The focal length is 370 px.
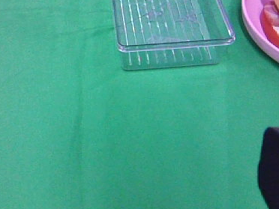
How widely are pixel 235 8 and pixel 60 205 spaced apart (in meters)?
0.342

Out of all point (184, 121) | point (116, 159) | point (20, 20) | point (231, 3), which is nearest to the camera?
point (116, 159)

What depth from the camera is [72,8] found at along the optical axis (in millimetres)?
499

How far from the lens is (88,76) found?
438 millimetres

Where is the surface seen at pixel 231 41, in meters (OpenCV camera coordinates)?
(0.102, -0.070, 0.415)

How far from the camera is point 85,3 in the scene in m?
0.504

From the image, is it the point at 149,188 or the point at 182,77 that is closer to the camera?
the point at 149,188

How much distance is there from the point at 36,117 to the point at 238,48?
10.27 inches

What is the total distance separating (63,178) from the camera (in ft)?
1.220

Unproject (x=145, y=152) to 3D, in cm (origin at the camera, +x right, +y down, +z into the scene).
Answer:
(0.6, 4.9, 39.1)

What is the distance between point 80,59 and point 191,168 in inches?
7.26

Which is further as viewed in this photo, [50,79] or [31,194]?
[50,79]

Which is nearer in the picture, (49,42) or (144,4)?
(49,42)

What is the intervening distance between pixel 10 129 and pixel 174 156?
0.175 metres

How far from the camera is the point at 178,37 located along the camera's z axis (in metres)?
0.477

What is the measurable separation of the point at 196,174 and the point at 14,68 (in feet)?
0.794

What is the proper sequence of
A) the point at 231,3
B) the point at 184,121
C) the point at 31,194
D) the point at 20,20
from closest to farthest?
1. the point at 31,194
2. the point at 184,121
3. the point at 20,20
4. the point at 231,3

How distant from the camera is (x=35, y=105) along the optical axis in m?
0.413

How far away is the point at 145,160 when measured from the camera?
1.266 feet

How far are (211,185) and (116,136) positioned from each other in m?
0.106

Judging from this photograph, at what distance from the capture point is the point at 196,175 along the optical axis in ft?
1.251

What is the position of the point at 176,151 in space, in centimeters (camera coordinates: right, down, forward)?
(3.8, 4.8, 39.3)

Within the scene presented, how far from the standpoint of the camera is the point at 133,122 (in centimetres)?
40.8
